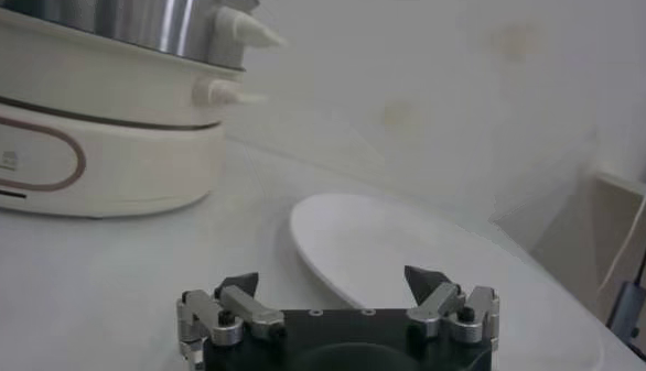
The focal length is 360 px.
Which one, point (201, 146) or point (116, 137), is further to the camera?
point (201, 146)

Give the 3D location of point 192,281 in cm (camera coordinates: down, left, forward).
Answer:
(7.4, 10.1, 27.6)

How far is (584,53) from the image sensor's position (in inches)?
25.97

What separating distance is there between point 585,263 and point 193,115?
0.825m

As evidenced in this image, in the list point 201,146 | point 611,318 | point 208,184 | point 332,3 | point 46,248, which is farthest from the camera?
point 332,3

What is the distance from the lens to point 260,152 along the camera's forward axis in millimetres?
696

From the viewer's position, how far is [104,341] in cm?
20.2

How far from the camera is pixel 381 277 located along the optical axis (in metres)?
0.359

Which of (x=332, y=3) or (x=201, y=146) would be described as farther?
(x=332, y=3)

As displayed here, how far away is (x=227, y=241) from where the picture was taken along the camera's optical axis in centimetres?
34.7

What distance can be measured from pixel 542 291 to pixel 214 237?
0.358 m

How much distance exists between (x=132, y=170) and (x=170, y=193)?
0.047m

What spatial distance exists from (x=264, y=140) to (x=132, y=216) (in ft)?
1.322

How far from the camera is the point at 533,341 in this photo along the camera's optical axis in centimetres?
32.1

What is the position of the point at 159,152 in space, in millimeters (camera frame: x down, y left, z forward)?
(-29, 143, 315)

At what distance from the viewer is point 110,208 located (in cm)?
30.3

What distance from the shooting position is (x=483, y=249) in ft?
1.574

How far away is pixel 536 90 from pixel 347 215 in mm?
473

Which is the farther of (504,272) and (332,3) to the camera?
(332,3)

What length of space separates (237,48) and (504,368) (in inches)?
13.56

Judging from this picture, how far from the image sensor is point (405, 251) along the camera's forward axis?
17.39 inches

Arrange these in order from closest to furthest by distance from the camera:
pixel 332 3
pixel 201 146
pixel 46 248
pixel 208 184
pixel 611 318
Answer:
pixel 46 248, pixel 201 146, pixel 208 184, pixel 611 318, pixel 332 3

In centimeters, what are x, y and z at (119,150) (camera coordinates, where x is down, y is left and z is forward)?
(-2.8, 16.4, 28.9)
